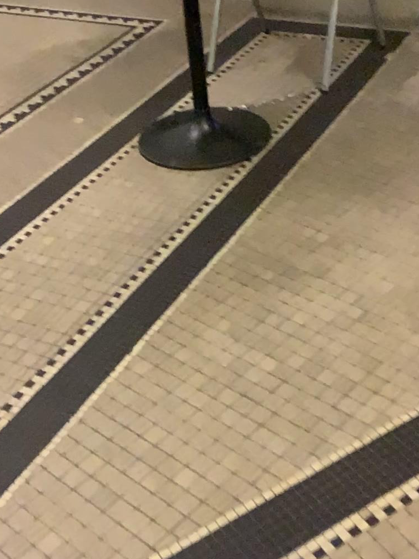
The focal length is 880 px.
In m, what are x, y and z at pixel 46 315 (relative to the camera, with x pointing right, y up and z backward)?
(-0.40, -0.09, -2.15)

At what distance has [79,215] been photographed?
2.53 meters

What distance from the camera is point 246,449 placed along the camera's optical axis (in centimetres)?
173

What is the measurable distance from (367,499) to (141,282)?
2.88 ft

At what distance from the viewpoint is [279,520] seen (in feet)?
5.19

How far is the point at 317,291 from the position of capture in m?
2.14

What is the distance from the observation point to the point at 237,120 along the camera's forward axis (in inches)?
116

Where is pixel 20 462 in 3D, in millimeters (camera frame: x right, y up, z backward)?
(-376, -365, -1758)

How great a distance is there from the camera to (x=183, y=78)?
10.7 ft

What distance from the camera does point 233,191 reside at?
2.58m

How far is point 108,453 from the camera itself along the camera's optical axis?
5.76 feet

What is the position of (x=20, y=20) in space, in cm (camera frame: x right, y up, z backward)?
(-85, 117, -404)

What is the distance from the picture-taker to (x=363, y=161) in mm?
2660
